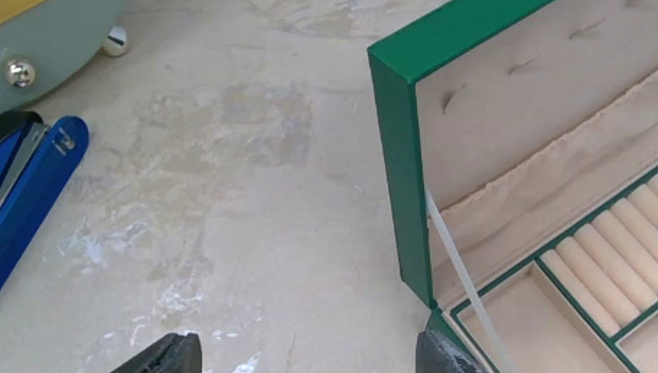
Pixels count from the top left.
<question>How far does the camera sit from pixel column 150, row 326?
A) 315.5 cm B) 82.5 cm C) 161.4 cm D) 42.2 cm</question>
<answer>D)</answer>
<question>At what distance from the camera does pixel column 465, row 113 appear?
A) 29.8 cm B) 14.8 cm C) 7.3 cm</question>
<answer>A)</answer>
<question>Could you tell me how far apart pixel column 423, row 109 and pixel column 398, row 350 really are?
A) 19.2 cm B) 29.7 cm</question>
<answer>A)</answer>
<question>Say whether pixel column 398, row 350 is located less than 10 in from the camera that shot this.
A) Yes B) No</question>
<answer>B)</answer>
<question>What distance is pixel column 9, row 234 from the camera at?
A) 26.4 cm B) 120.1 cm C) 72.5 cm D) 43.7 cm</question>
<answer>D)</answer>
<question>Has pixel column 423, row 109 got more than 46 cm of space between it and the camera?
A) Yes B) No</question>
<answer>B)</answer>
